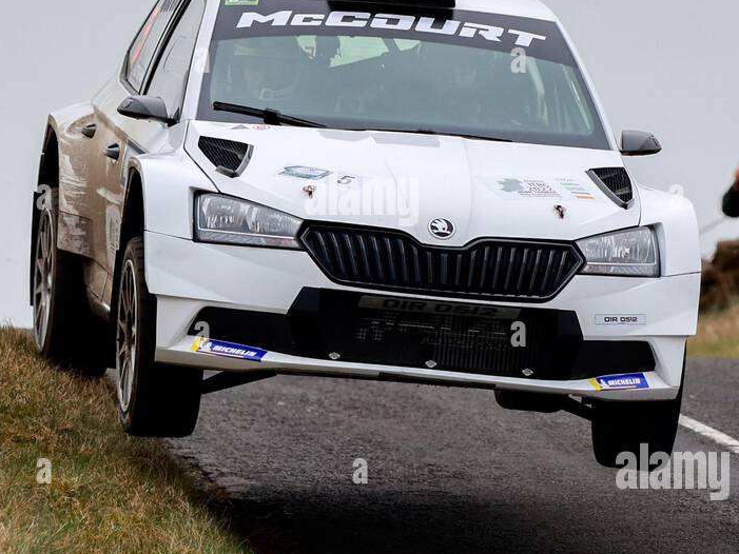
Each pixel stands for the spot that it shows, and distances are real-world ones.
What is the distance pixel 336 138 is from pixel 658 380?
5.37 ft

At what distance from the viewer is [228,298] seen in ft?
26.3

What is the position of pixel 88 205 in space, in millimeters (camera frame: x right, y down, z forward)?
(-1373, -347, 10163)

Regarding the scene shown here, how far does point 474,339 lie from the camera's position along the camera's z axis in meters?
8.11

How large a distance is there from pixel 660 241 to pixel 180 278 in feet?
6.41

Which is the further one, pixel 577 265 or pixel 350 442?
pixel 350 442

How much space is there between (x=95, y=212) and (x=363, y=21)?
161 centimetres

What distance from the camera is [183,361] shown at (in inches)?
318

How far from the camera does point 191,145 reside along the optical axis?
8.45m

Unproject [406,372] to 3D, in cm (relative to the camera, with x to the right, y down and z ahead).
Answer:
(14, 37, 804)

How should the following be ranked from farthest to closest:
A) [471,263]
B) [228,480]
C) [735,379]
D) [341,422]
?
[735,379]
[341,422]
[228,480]
[471,263]

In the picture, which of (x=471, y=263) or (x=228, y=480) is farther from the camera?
(x=228, y=480)

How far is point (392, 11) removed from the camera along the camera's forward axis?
9.59 m

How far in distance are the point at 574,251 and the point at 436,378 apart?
2.42ft

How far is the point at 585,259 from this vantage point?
8214 mm

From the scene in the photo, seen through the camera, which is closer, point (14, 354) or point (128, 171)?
point (128, 171)

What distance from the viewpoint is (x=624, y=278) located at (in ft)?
27.3

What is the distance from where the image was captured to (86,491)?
8978 mm

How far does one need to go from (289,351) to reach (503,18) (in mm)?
2497

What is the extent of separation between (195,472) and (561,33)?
290 cm

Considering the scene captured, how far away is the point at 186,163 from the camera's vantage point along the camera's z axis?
27.2 ft

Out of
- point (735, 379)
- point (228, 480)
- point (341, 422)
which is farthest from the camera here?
point (735, 379)

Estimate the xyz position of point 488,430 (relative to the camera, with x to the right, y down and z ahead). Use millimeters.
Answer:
(726, 934, 12720)
